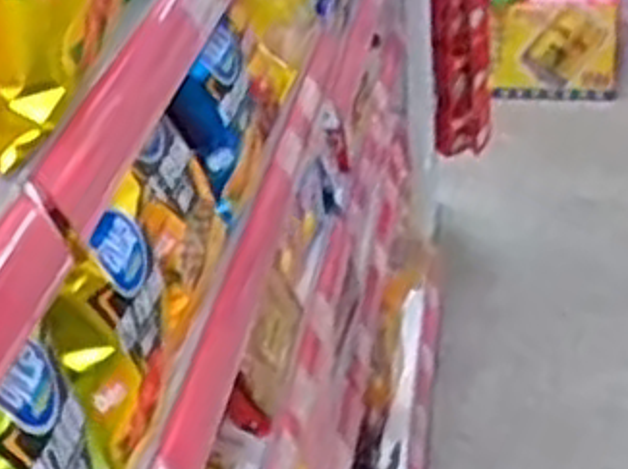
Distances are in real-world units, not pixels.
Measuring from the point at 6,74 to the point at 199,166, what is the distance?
1.190ft

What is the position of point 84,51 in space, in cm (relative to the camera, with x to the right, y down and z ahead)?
(-10.5, -8.4, 58.0)

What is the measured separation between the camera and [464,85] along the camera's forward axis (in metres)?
2.237

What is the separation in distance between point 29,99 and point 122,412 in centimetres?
23.5

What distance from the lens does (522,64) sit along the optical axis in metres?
2.860

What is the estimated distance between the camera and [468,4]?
7.193 feet

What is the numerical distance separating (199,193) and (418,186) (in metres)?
1.431

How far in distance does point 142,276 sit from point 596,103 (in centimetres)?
216.9

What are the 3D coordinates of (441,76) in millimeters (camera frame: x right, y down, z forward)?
(223, -278, 2266)

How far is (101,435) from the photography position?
0.718 meters

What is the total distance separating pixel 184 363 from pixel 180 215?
103 mm

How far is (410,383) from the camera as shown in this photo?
2.007 meters

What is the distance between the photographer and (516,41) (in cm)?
285.5

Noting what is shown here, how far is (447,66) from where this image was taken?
223.2cm

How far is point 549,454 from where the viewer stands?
6.647ft

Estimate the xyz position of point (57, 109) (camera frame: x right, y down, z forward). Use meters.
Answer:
(-0.114, -0.056, 0.563)

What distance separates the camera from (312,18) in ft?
4.375
